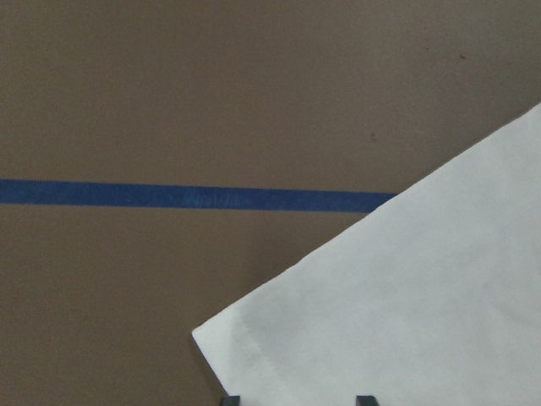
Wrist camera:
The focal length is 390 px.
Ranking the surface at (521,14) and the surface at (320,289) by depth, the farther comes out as the surface at (521,14).
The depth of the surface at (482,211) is twenty centimetres.
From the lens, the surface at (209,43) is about eighteen centimetres away.
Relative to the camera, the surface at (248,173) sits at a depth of eighteen centimetres.
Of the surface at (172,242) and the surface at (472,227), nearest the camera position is the surface at (172,242).
